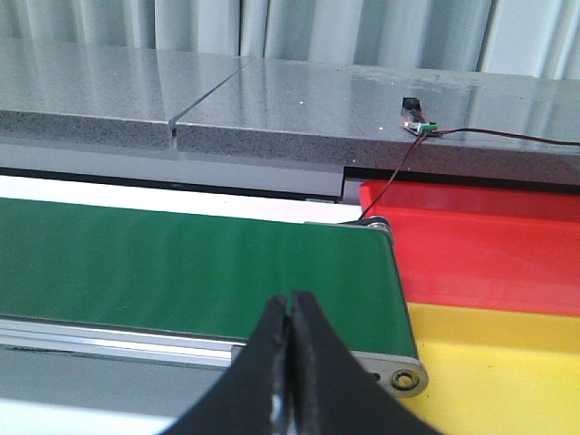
Q: Along the approach vector, what's the offset from the TCP to the yellow tray at pixel (504, 367)?
A) 82.7 cm B) 39.0 cm C) 18.4 cm D) 8.7 cm
A: C
Q: Calculate the tool-frame translation, excluding approach, that aligns the gripper with the yellow tray at pixel (504, 367).
A) 16.3 cm to the right, 16.6 cm down B) 16.3 cm to the right, 16.6 cm up C) 16.3 cm to the left, 16.6 cm up D) 16.3 cm to the left, 16.6 cm down
A: A
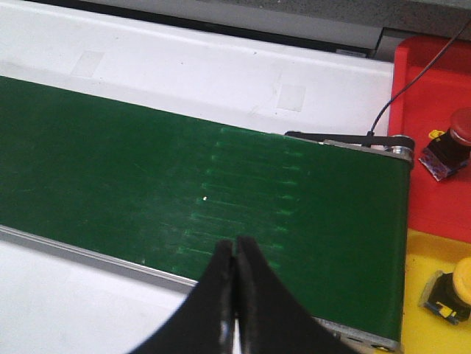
Q: Along the approach vector, what's the offset from the TCP to the red button at pixel (461, 116)?
A) 23.2 cm B) 15.8 cm C) 50.0 cm D) 34.1 cm
A: A
Q: Calculate the tool-frame translation, excluding approach, that aligns the gripper with the yellow button at pixel (461, 274).
A) 16.2 cm to the left, 9.4 cm down B) 16.2 cm to the right, 9.4 cm up C) 16.2 cm to the left, 9.4 cm up D) 16.2 cm to the right, 9.4 cm down
A: D
